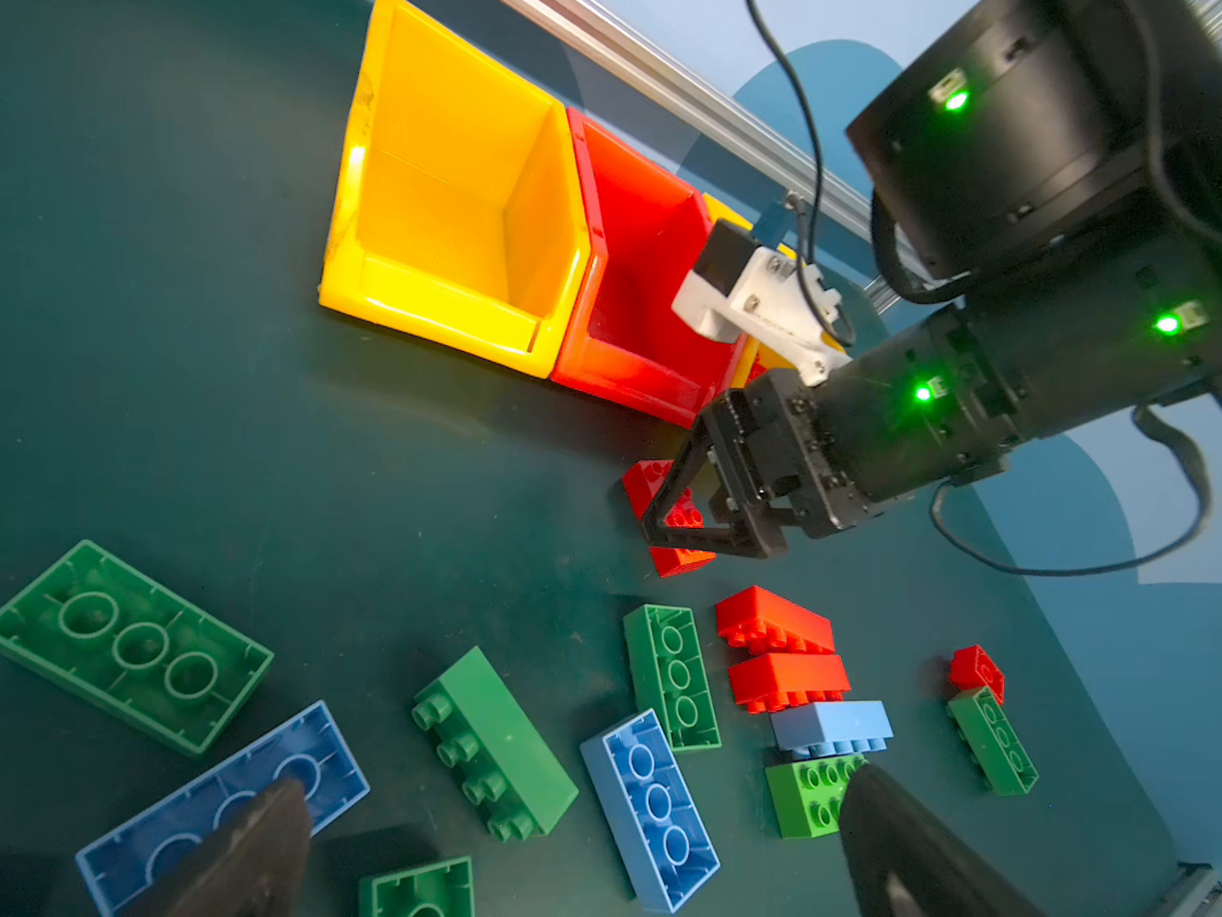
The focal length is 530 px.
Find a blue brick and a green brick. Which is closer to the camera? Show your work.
Blue brick: pixel (670, 859), depth ≈ 21.3 cm
Green brick: pixel (94, 623), depth ≈ 15.6 cm
Depths: 15.6 < 21.3
Closer to the camera: green brick
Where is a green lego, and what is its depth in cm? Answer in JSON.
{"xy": [666, 659], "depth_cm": 26.2}
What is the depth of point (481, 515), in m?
0.258
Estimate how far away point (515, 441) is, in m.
0.291
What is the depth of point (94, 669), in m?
0.151
